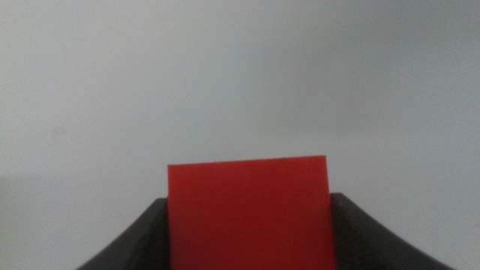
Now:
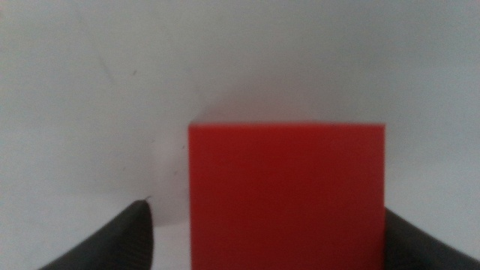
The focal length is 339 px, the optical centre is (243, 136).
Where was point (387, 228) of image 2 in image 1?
on the gripper
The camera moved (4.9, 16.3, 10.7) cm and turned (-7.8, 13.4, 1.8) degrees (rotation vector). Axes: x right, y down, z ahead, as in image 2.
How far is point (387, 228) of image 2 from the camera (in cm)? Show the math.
Same point in image 1: it moves with the camera, so can't triangulate
Depth by eye: about 9.2 cm
